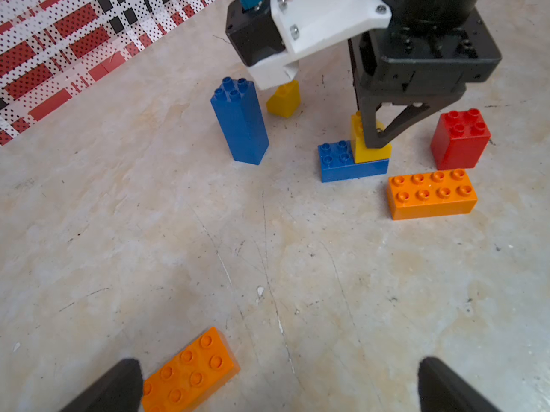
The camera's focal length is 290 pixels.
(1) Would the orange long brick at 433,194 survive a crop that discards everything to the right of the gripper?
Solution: no
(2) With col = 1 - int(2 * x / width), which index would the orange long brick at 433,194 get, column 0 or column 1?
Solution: column 0
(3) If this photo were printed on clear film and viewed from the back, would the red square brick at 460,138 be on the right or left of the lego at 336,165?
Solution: left
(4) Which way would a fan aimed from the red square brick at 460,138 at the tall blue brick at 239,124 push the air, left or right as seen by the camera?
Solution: left
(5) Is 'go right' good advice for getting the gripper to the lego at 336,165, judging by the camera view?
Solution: yes
